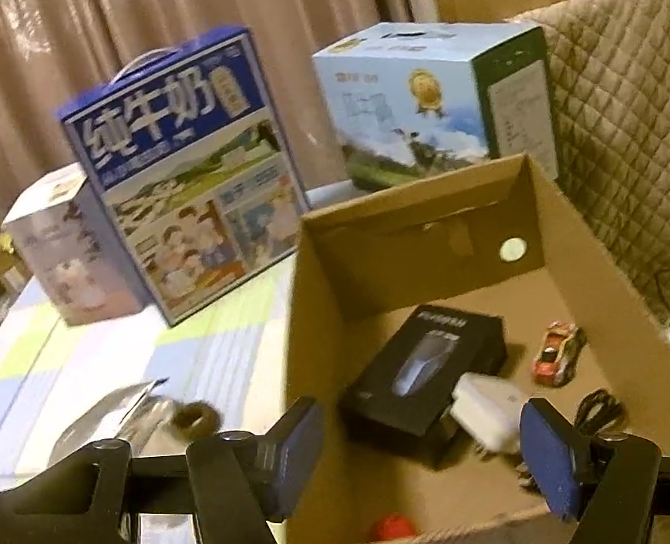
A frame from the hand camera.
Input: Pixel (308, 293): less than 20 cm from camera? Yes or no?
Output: No.
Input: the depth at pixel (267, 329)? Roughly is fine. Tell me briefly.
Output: Close to 63 cm.
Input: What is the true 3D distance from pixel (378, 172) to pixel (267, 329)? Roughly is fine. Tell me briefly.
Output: Best guess: 27 cm.
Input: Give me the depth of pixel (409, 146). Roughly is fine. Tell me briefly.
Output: Close to 67 cm.
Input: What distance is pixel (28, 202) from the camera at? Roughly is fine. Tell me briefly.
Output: Depth: 69 cm.
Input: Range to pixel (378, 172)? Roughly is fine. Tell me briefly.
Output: 75 cm.
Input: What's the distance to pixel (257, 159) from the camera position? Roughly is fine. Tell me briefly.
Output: Close to 66 cm.
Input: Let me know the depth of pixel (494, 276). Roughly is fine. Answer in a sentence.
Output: The depth is 55 cm.
